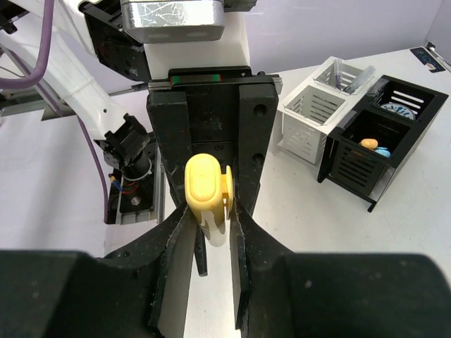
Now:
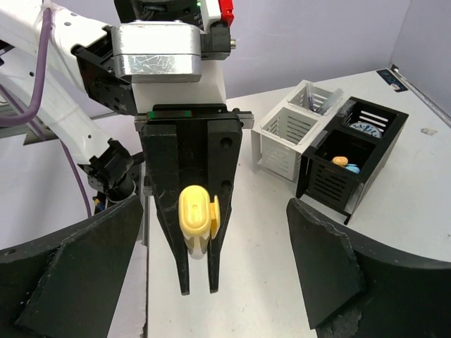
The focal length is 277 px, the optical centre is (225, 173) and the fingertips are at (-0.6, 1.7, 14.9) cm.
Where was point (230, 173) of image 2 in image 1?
[263, 145]
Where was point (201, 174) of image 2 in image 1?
[228, 147]
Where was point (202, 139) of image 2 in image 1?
[233, 107]
